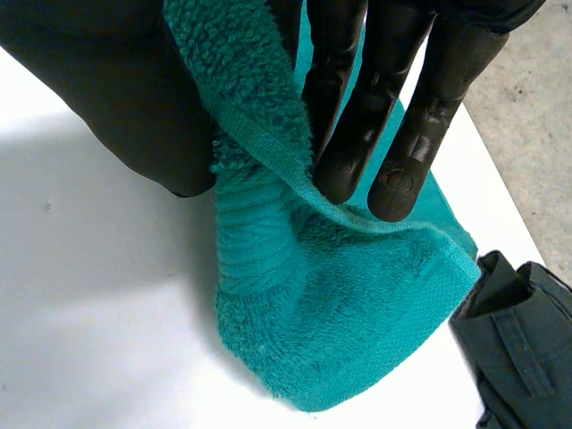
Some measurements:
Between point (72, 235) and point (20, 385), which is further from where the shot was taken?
Point (72, 235).
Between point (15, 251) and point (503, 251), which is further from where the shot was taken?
Point (503, 251).
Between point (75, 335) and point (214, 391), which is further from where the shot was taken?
Point (214, 391).
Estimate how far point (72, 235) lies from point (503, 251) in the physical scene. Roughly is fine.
Around 46 cm.
